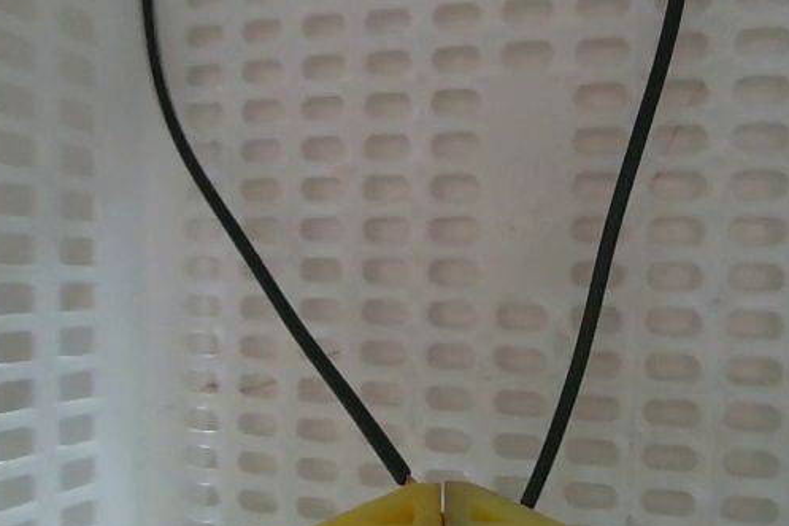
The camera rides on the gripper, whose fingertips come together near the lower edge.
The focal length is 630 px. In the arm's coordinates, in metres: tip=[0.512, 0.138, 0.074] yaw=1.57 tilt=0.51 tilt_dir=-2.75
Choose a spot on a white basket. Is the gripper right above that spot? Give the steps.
White basket: pixel (408, 86)
Going straight down, the gripper lands at: (485, 445)
Gap right in the picture ≈ -0.018 m
Gap up in the picture ≈ 0.080 m
Picture right, in the arm's axes = (cos(yaw), sin(yaw)) = (cos(1.57), sin(1.57)) = (0.001, 1.000)
Picture up, in the arm's axes = (-sin(yaw), cos(yaw)) = (-1.000, 0.001)
Move = gap right * picture right + gap up * picture up = -0.018 * (0.001, 1.000) + 0.080 * (-1.000, 0.001) = (-0.080, -0.018) m
Target = tip + move = (0.512, 0.138) + (-0.080, -0.018) = (0.432, 0.120) m
Distance to move = sqrt((-0.080)^2 + (-0.018)^2) = 0.082 m
Lined up (within 0.02 m)? 0.082 >= 0.02, so no
